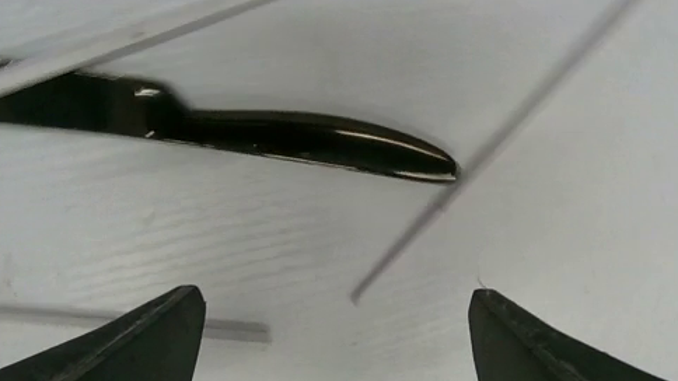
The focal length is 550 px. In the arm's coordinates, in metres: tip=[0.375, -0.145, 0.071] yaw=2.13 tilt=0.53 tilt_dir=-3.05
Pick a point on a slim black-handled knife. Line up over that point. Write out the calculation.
Slim black-handled knife: pixel (77, 101)
Spot straight below the gripper: (300, 225)
Gap right in the picture ≈ -0.066 m
Gap up in the picture ≈ 0.047 m
Picture right, in the arm's axes = (cos(yaw), sin(yaw)) = (cos(2.13), sin(2.13)) = (-0.531, 0.848)
Picture up, in the arm's axes = (-sin(yaw), cos(yaw)) = (-0.848, -0.531)
Move = gap right × picture right + gap up × picture up = -0.066 × (-0.531, 0.848) + 0.047 × (-0.848, -0.531) = (-0.005, -0.081) m
New position = tip + move = (0.375, -0.145) + (-0.005, -0.081) = (0.370, -0.226) m
Length of the move = √((-0.005)² + (-0.081)²) = 0.081 m
Lined up already (within 0.02 m)? 0.081 ≥ 0.02, so no
